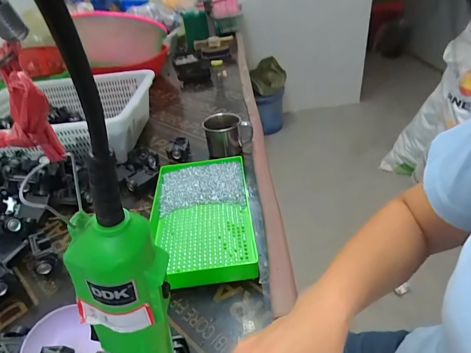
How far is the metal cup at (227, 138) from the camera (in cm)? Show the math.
Edge pixels: (203, 128), (253, 128)
Real size ≈ 10.3 cm
Size in the image = 253 - 203 = 50 px
Focal length ≈ 320 px
Distance = focal length * real size / size in the image = 320 * 10.3 / 50 = 65.9 cm
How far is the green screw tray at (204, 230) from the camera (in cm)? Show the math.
Edge pixels: (193, 161), (210, 284)
Real size ≈ 18.9 cm
Size in the image = sqrt((210 - 193)^2 + (284 - 161)^2) = 124 px
Distance = focal length * real size / size in the image = 320 * 18.9 / 124 = 48.8 cm
